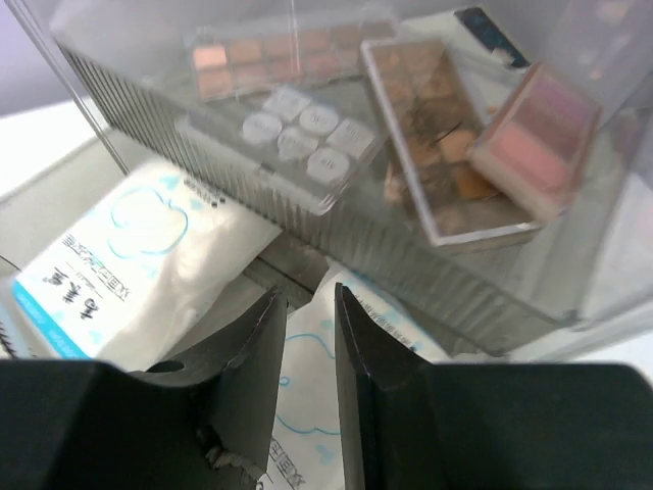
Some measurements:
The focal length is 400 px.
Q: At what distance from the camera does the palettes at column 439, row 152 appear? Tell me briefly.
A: 0.185 m.
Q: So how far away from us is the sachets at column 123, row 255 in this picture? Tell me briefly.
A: Roughly 0.192 m.
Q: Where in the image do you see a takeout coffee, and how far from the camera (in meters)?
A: This image doesn't seem to have a takeout coffee in it.
